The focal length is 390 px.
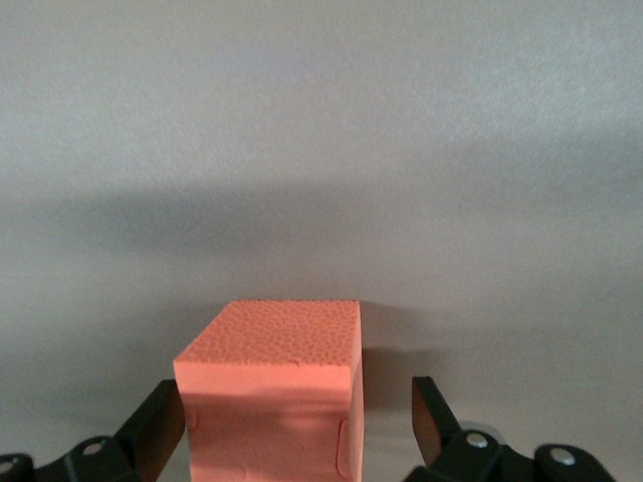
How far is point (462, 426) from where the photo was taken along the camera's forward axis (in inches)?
6.95

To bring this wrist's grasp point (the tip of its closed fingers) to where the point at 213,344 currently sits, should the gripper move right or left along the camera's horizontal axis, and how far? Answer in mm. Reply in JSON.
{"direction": "left", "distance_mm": 28}

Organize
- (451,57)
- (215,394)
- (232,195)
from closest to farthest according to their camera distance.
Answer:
1. (215,394)
2. (451,57)
3. (232,195)

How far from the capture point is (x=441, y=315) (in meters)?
0.169

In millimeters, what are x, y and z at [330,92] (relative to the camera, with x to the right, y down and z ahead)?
(2, -61, 157)

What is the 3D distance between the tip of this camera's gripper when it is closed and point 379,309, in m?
0.047

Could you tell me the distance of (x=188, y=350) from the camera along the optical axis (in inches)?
5.28

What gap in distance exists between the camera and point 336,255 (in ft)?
0.560

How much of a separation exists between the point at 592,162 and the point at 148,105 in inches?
7.24

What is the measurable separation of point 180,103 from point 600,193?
0.175 m

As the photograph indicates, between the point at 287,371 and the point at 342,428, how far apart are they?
2.6 centimetres

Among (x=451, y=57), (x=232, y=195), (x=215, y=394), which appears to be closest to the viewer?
(x=215, y=394)

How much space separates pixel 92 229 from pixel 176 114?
0.070 meters

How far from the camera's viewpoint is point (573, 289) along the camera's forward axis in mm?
159

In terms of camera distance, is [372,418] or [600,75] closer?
[600,75]

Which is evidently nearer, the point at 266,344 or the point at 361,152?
the point at 266,344

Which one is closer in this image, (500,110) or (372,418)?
(500,110)

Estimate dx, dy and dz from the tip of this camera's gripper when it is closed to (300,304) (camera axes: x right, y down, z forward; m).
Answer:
(0.001, -0.032, 0.010)

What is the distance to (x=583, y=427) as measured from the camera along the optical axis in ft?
0.557

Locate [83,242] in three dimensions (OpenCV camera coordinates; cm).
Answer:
(-11.7, 0.0, 18.8)

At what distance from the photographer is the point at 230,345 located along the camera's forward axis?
0.449 feet

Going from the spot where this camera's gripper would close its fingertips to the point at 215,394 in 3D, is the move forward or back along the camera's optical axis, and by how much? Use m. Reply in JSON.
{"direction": "back", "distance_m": 0.036}

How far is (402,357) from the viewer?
6.91 inches

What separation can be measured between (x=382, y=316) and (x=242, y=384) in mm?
72

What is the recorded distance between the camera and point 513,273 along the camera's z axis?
16.1 cm

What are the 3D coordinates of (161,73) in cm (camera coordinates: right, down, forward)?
(-7.0, -7.2, 16.5)
